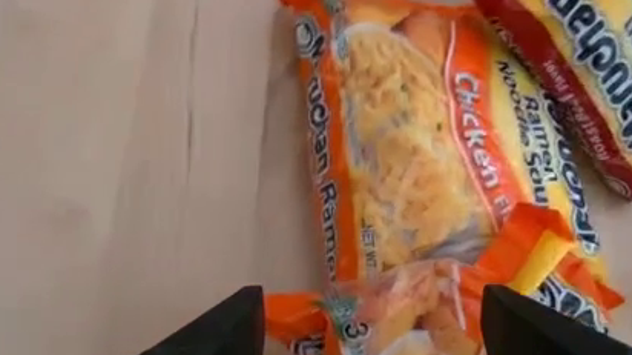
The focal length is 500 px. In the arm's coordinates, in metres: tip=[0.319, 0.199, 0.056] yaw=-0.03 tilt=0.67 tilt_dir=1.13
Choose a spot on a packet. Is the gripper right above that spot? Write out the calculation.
Packet: at (600, 9)
Going straight down, the gripper lands at: (369, 304)
Gap right in the image ≈ 0.097 m
Gap up in the image ≈ 0.110 m
Image right, in the arm's axes = (cos(yaw), sin(yaw)) = (cos(-0.03), sin(-0.03)) = (1.000, -0.030)
Image up, in the arm's axes = (-sin(yaw), cos(yaw)) = (0.030, 1.000)
Move = gap right × image right + gap up × image up = 0.097 × (1.000, -0.030) + 0.110 × (0.030, 1.000) = (0.100, 0.107) m
Goal = tip + move = (0.319, 0.199) + (0.100, 0.107) = (0.419, 0.306) m
Length of the move = √(0.100² + 0.107²) = 0.146 m
Lined up (within 0.02 m)? 0.146 ≥ 0.02, so no
